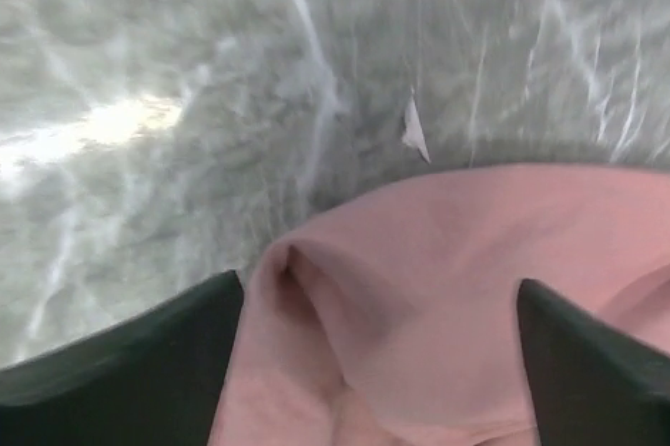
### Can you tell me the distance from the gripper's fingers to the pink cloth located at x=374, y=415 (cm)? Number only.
9.8

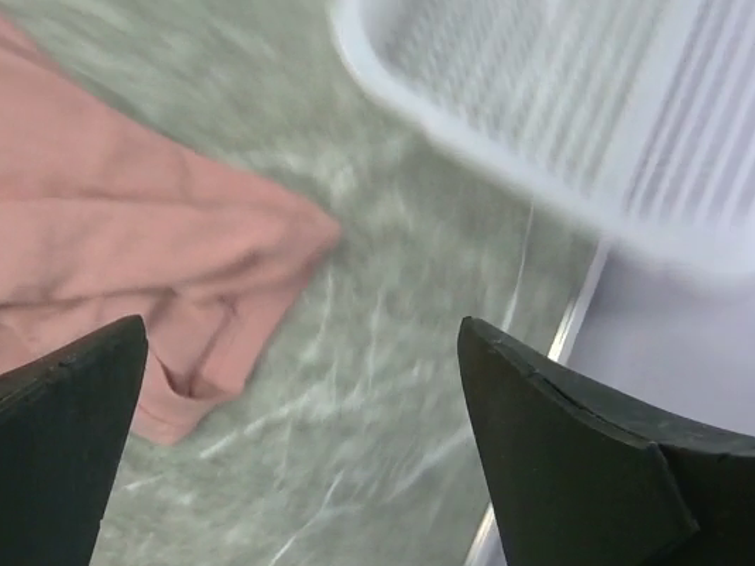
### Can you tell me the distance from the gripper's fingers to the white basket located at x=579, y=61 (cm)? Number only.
32.5

